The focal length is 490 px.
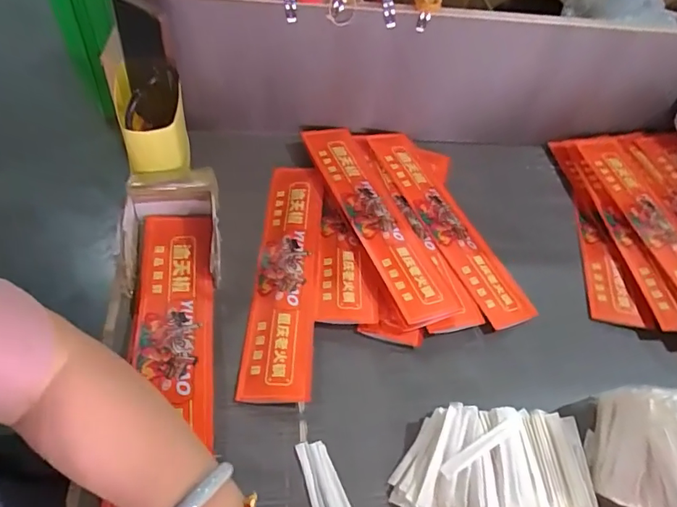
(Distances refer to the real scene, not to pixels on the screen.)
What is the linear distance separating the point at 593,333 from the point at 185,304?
48.7 centimetres

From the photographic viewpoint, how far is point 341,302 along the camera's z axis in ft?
1.818

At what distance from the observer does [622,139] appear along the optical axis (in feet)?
2.515

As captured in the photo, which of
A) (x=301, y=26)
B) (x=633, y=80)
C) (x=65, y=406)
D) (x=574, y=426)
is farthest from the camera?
(x=633, y=80)

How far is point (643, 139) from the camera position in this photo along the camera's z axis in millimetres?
767

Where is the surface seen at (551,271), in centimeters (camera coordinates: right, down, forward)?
(28.9, 2.5, 66.0)

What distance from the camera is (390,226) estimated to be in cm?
61.6

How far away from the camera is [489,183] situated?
759 millimetres

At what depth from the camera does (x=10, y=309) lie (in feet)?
1.003

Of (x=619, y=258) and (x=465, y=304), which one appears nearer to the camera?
(x=465, y=304)

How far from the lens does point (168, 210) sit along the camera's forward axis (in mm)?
595

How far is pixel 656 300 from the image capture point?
1.978ft

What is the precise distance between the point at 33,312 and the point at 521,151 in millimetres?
697

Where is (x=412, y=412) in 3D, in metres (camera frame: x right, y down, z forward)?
(0.077, 0.164, 0.502)

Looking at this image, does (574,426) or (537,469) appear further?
(574,426)

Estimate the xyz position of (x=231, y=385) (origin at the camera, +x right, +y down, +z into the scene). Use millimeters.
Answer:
(-109, 134, 496)

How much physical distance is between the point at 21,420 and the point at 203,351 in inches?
6.90

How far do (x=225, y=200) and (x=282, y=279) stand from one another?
0.144 m

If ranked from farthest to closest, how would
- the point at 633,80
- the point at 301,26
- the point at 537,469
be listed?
1. the point at 633,80
2. the point at 301,26
3. the point at 537,469

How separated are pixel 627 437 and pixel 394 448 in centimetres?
21.1

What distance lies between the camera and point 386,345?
545 mm

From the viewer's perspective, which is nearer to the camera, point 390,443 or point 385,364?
point 390,443

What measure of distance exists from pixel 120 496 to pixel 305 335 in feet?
0.787
